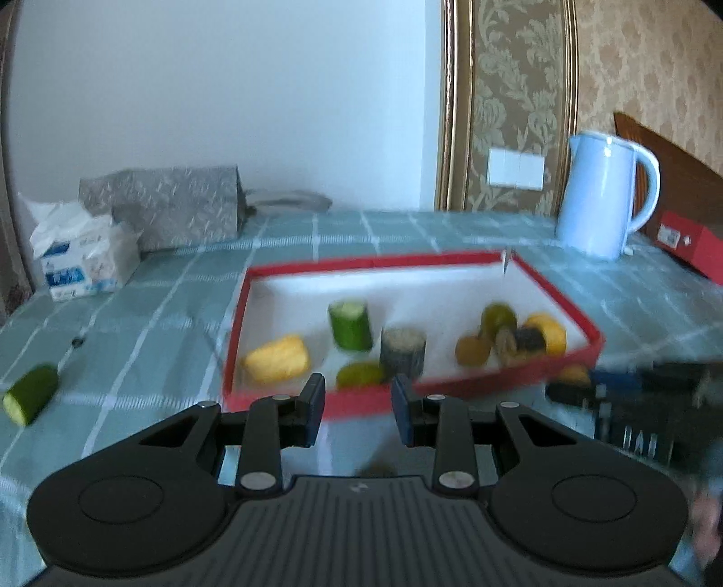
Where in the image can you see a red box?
(692, 244)

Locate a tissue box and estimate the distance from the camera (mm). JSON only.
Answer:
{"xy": [82, 258], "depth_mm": 328}

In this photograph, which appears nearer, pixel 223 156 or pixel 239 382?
pixel 239 382

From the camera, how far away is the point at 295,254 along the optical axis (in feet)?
1.514

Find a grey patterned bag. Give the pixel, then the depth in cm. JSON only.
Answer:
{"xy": [167, 208], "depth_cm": 45.4}

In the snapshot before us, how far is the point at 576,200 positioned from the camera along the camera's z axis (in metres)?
0.520

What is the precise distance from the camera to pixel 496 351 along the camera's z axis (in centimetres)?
27.3

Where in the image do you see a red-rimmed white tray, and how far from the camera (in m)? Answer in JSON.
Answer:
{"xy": [561, 301], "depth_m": 0.308}

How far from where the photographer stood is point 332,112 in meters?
0.696

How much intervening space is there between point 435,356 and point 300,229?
361 millimetres

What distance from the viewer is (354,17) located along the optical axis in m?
0.581

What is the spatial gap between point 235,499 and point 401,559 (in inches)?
1.36

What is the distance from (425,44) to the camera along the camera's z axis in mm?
632

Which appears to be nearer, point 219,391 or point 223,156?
point 219,391

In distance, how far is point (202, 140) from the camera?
671 millimetres

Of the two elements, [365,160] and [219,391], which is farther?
[365,160]

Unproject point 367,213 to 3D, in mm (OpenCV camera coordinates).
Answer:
(17, -170, 641)

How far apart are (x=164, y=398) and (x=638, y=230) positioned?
1.150 m

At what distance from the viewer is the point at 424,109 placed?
718 mm

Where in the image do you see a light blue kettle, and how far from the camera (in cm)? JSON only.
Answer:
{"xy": [601, 199], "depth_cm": 48.1}

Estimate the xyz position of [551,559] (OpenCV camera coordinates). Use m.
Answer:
(0.030, 0.041, 0.035)

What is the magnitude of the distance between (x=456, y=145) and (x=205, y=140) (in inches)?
22.82
